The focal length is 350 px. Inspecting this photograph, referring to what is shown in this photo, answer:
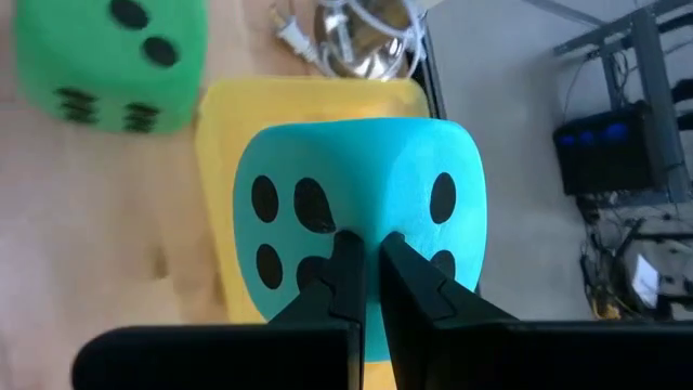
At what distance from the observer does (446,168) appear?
12.1 centimetres

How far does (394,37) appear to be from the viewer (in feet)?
1.062

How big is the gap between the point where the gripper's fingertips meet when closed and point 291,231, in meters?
0.034

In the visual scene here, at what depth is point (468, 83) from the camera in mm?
1957

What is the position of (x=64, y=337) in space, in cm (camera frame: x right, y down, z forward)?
(-16.5, 8.4, 20.6)

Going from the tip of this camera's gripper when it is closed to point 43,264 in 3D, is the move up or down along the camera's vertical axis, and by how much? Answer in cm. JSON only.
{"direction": "down", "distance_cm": 2.2}

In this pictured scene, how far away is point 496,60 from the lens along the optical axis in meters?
2.121

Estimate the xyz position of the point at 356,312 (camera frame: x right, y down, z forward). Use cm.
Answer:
(0.2, 2.1, 6.2)

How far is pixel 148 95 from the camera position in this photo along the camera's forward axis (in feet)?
0.586

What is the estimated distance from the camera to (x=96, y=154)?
0.224 m

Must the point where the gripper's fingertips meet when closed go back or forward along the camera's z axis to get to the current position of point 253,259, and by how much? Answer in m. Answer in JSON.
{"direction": "forward", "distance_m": 0.036}

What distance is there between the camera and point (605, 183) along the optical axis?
2.182 meters

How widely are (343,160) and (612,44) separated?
10.407 feet

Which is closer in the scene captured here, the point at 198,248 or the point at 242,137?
the point at 198,248

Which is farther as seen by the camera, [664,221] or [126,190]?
[664,221]

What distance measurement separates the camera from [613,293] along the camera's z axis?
2.590m

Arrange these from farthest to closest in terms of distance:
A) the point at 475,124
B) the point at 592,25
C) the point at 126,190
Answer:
the point at 592,25 → the point at 475,124 → the point at 126,190

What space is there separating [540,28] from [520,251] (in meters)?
1.617

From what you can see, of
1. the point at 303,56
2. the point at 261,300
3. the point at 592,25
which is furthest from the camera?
the point at 592,25

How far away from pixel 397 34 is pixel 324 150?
240 mm

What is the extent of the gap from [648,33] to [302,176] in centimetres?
289.3

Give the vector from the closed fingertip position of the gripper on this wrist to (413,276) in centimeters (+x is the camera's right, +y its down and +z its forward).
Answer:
(0.4, -0.1, -3.3)

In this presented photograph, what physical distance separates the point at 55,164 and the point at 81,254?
0.185 feet

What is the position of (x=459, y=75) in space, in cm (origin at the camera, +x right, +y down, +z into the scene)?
(62.6, -65.4, 192.8)

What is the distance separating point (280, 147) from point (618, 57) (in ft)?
10.372

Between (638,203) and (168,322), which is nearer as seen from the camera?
(168,322)

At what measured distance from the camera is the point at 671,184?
200.3 centimetres
